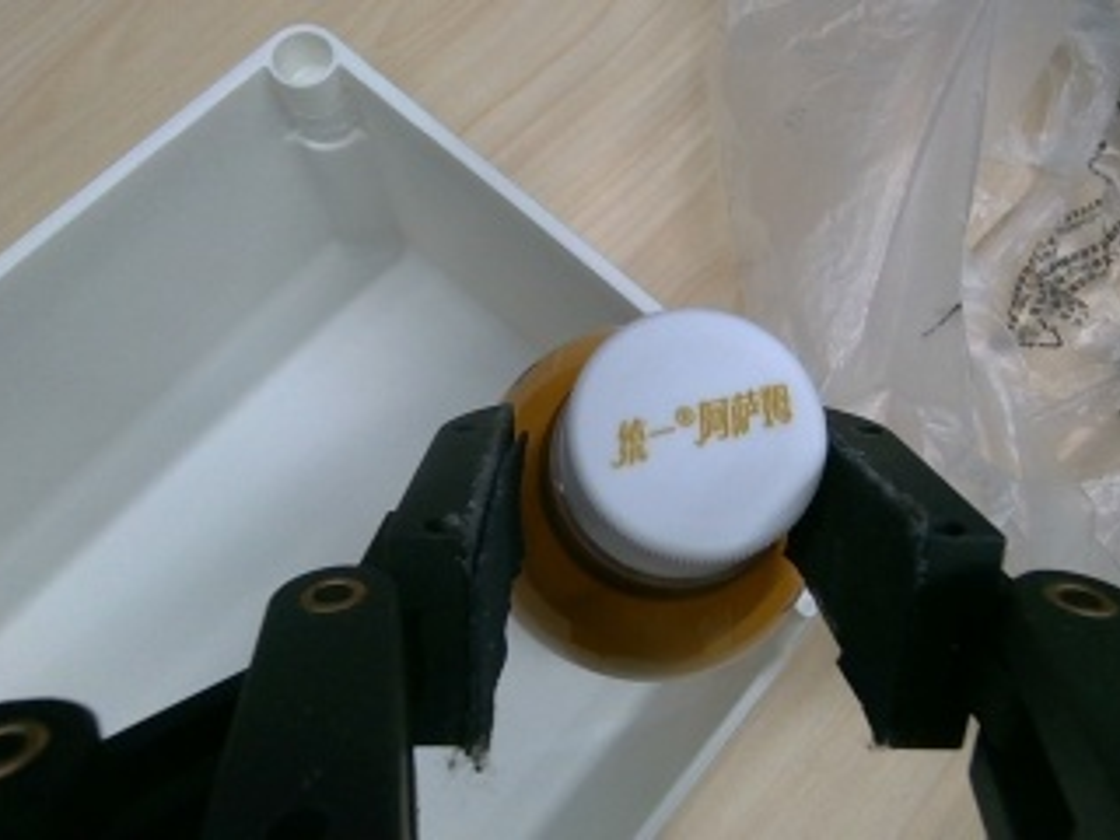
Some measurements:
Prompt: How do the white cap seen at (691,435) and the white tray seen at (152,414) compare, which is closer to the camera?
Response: the white cap

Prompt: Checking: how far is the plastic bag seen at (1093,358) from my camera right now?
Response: Its depth is about 26.6 centimeters.

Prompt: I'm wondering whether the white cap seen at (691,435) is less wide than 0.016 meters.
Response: No

